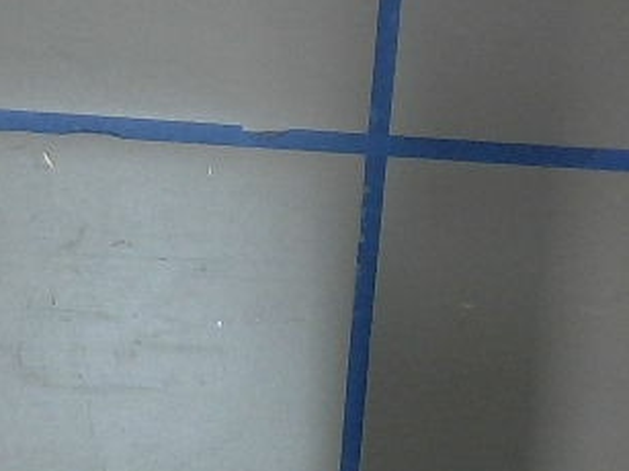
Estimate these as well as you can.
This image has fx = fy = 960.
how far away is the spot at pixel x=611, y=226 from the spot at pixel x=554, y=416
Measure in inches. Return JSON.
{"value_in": 4}
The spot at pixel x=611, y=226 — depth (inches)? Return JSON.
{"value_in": 18}
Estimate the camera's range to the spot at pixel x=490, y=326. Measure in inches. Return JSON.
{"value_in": 18}
